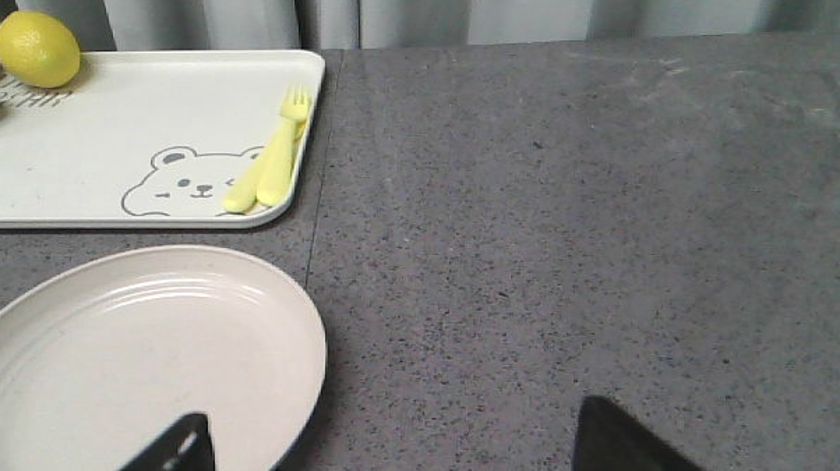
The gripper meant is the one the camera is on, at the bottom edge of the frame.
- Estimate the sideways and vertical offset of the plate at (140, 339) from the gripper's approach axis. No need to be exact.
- It's 149mm left and 108mm down.
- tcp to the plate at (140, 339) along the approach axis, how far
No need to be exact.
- Roughly 262mm.
